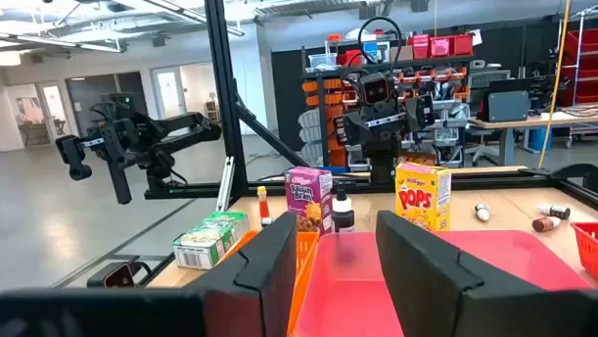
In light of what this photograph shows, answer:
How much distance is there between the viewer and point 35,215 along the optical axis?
3.468 meters

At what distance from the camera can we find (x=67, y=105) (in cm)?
498.0

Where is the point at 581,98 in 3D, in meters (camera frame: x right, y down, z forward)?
(3.392, -0.839, 3.699)

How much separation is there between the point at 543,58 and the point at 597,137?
1.371 metres

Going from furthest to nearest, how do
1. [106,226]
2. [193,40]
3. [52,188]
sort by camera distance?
[193,40]
[52,188]
[106,226]

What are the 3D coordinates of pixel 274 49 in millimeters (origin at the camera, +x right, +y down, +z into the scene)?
(-380, -1851, 4941)

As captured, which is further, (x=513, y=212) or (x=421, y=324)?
(x=513, y=212)

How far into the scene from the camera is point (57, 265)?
2.365m

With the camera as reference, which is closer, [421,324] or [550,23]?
[421,324]

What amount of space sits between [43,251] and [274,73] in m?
3.484

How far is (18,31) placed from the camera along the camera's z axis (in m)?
4.480

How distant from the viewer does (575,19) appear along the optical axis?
3754mm

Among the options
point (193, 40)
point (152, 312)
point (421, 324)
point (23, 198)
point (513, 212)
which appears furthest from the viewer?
point (193, 40)

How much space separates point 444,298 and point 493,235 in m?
0.380

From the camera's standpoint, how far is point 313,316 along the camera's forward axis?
32.1 centimetres

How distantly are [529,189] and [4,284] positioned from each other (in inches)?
119.04

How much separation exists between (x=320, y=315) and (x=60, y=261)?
9.278 feet

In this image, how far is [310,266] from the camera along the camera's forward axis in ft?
1.283

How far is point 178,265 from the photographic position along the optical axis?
0.507 m

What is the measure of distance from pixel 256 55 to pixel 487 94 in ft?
12.168

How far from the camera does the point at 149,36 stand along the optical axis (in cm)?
486.4

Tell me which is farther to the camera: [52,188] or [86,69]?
[86,69]

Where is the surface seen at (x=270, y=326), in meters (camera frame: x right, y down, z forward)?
(-0.006, 0.033, 0.065)
